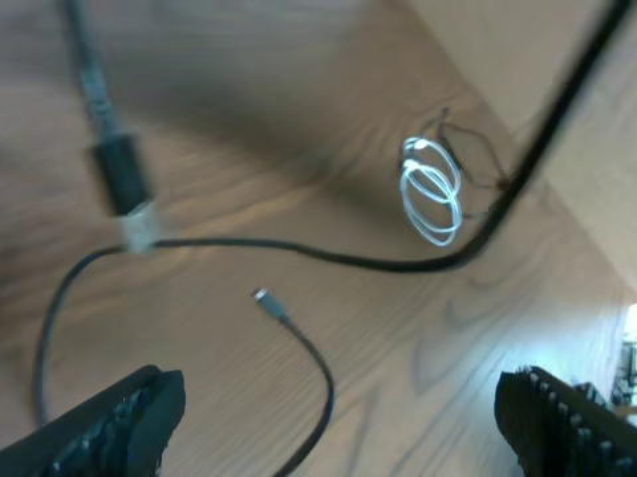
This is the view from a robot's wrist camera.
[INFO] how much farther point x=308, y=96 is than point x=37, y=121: 7.8 inches
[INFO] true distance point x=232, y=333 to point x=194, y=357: 1.4 inches
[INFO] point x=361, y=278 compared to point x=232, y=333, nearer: Point x=232, y=333
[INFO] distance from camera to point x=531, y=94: 30.4 inches
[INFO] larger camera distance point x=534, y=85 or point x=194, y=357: Point x=534, y=85
